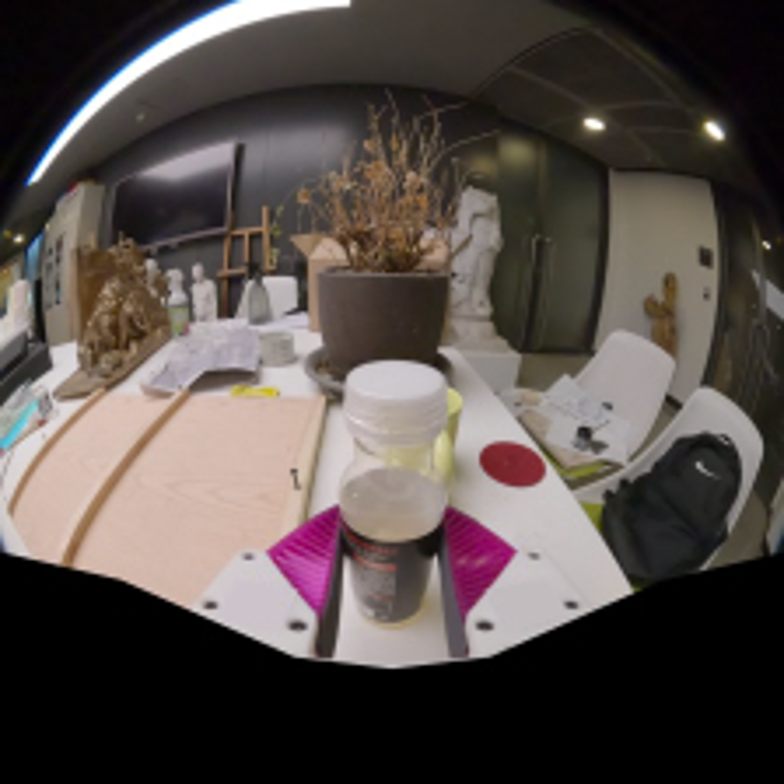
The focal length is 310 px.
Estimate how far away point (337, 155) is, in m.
1.925
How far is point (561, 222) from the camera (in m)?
2.574
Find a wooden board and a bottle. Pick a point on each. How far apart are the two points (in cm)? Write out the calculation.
Wooden board: pixel (155, 495), depth ≈ 25.5 cm
Bottle: pixel (393, 491), depth ≈ 10.4 cm
Gap across the image ≈ 28.9 cm
Depth gap = 25.5 - 10.4 = 15.1 cm
Total distance = √(gap across the image² + depth gap²) = √(28.9² + 15.1²) = 32.6 cm
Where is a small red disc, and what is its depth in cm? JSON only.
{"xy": [509, 463], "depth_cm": 36.5}
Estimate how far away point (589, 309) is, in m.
3.089
